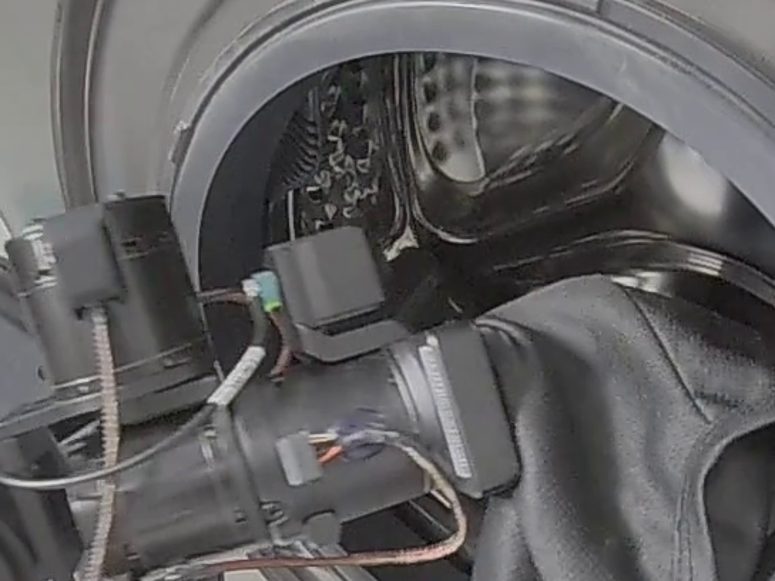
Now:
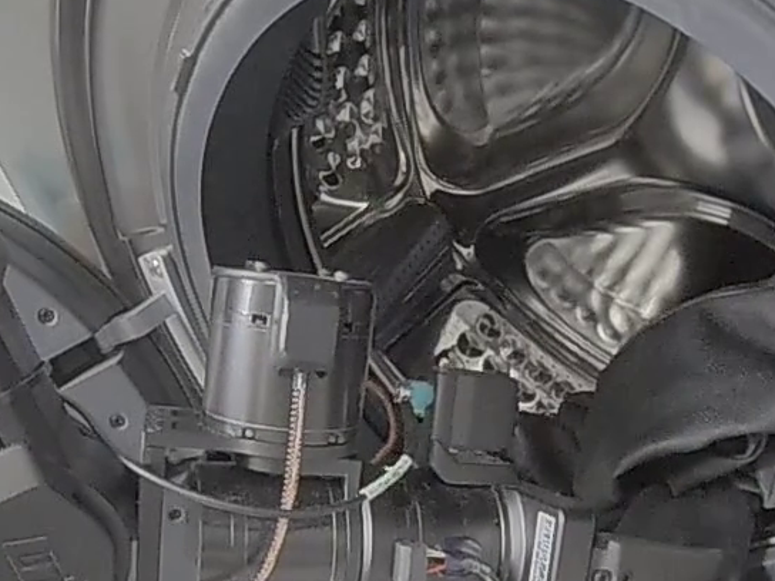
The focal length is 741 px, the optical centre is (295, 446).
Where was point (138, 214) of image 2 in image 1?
hidden
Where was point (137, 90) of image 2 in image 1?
[136, 156]
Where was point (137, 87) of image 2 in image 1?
[136, 153]
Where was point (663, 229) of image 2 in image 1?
[653, 280]
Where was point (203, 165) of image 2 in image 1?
[200, 232]
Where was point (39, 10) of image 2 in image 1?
[40, 74]
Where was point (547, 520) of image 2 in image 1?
moved
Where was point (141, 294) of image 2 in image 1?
hidden
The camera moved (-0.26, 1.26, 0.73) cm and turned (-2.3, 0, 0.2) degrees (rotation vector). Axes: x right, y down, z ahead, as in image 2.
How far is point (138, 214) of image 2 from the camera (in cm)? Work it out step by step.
Match in image 1: hidden, so can't triangulate
Depth by eye ≈ 35.2 cm
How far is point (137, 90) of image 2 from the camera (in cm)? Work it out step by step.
Match in image 1: (136, 156)
Lens distortion: too large to triangulate
Depth by eye ≈ 28.8 cm
